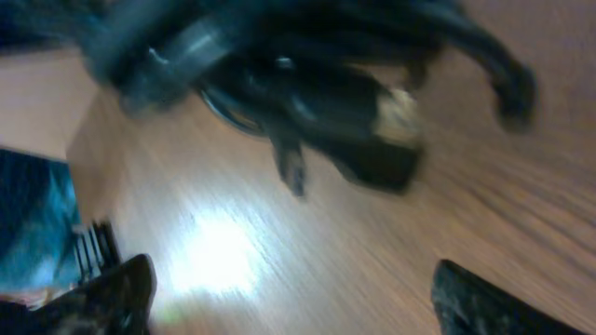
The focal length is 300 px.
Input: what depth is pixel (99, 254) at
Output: Around 431 millimetres.
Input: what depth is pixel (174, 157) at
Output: Around 421 millimetres.
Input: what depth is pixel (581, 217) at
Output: Around 159 millimetres.
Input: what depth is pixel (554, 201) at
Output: Around 167 millimetres.
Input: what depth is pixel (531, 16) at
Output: Around 201 millimetres.
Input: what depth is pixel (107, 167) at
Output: Around 558 millimetres.
